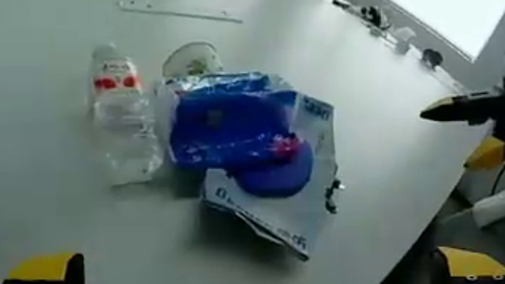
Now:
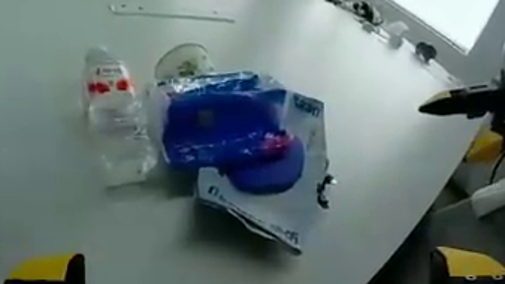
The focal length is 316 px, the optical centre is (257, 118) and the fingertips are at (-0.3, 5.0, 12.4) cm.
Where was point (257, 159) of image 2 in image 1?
[266, 161]
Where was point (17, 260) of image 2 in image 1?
[17, 259]
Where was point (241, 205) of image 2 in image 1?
[248, 208]
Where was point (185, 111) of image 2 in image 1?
[194, 110]
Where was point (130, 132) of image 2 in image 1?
[136, 130]
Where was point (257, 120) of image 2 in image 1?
[266, 121]
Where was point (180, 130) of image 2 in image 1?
[187, 130]
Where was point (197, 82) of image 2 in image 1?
[207, 81]
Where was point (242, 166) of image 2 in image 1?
[251, 168]
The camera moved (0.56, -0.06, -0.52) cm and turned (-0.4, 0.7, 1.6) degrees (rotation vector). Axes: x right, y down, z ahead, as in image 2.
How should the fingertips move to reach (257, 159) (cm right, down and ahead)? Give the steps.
Same point in image 1: (266, 161)
Lens distortion: small
With the camera's turn undone = (266, 161) rotated by (0.4, -0.7, -1.6) degrees = (263, 159)
Disparity in x = 263 − 257 = 6 px, too small to triangulate
Depth by eye ≈ 30.7 cm
Right of the camera = (x − centre x) × depth / focal length = (257 − 257) × 30.7 / 316 = 0.0 cm
Down from the camera = (y − centre y) × depth / focal length = (159 − 118) × 30.7 / 316 = 4.0 cm
Offset = (right, down, depth) − fingertips = (0.0, 4.0, 30.7) − (-0.3, 5.0, 12.4) = (0.3, -1.0, 18.3) cm
Between the fingers? no
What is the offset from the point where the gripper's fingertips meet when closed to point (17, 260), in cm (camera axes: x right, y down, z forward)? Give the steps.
Same point in image 1: (17, 259)
Lens distortion: too large to triangulate
Depth by eye ≈ 15.8 cm
Right of the camera ≈ -17.1 cm
Down from the camera ≈ 10.1 cm
Offset = (right, down, depth) − fingertips = (-17.1, 10.1, 15.8) − (-0.3, 5.0, 12.4) = (-16.8, 5.1, 3.4) cm
Between the fingers? no
